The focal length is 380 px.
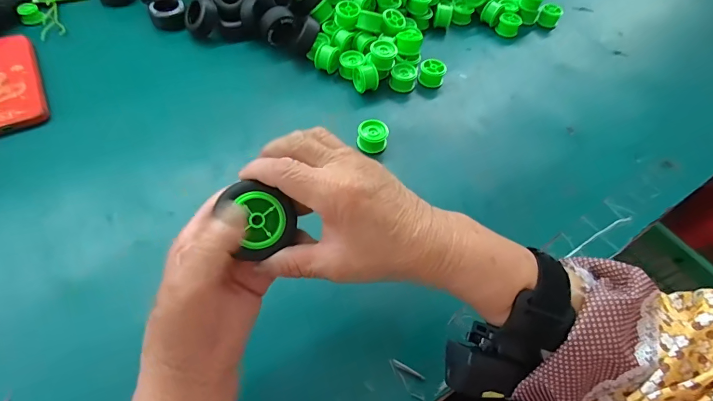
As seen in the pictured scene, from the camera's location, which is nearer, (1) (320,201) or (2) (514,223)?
(1) (320,201)

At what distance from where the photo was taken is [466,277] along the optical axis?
219 mm

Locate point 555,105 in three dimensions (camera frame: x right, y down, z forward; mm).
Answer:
(260, -124, 492)

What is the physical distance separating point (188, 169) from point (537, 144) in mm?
402

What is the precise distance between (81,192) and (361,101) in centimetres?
31.7

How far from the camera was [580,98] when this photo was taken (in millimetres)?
499

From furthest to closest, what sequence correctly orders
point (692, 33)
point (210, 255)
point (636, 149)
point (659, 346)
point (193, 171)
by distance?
point (692, 33) → point (636, 149) → point (193, 171) → point (659, 346) → point (210, 255)

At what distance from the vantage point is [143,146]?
15.79 inches

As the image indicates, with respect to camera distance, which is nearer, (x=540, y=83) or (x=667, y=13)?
(x=540, y=83)

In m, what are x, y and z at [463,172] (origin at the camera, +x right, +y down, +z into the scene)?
(0.125, -0.033, 0.439)

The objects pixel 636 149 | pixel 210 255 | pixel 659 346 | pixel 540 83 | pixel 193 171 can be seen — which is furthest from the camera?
pixel 540 83

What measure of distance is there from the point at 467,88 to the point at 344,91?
0.168m

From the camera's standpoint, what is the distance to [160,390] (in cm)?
19.7

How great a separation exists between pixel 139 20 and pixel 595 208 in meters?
0.646

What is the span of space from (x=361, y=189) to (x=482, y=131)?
0.305 meters

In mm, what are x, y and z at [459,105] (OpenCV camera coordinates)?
(134, -123, 488)

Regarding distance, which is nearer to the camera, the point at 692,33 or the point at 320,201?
the point at 320,201

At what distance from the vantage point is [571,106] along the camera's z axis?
0.492 metres

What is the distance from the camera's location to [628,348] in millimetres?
216

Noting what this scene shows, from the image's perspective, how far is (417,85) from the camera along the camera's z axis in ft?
1.642

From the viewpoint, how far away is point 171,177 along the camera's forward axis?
0.385 meters

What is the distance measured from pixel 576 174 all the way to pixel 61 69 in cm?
62.7

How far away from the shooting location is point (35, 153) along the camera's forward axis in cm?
38.9
